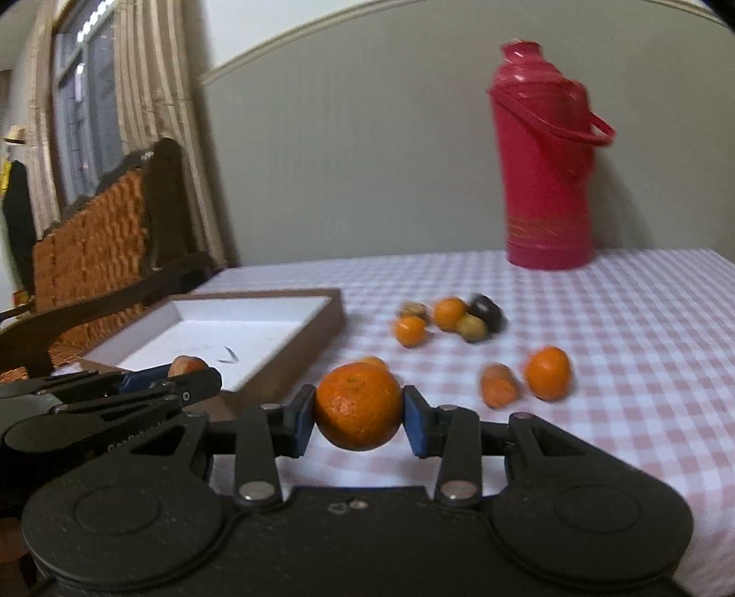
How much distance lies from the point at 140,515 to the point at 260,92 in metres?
0.853

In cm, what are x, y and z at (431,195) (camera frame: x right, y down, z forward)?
(13.8, -22.0, 62.3)

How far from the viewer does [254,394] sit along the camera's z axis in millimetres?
249

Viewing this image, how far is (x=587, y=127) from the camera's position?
0.331 metres

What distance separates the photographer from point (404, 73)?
0.539 meters

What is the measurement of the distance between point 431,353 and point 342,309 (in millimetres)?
130

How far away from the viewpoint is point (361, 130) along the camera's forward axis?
2.042 feet

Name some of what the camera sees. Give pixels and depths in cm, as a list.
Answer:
- wicker chair (92,257): 86.4 cm
- round orange (358,404): 12.1 cm
- carrot-like chunk (498,391): 21.8 cm
- box (298,363): 31.1 cm

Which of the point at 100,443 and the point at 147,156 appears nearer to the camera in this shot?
the point at 100,443

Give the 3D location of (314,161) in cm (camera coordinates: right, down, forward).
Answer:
(-9.7, -32.3, 68.9)

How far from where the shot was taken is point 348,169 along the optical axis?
66.7 centimetres

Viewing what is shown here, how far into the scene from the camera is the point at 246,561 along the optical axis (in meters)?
0.039

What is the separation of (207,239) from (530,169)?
2.530ft

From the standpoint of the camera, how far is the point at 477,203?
0.594 meters

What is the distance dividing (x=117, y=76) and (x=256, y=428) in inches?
48.16

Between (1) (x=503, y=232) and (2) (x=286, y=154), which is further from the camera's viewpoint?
(2) (x=286, y=154)

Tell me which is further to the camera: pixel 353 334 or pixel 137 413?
pixel 353 334

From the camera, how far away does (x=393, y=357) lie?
324 millimetres
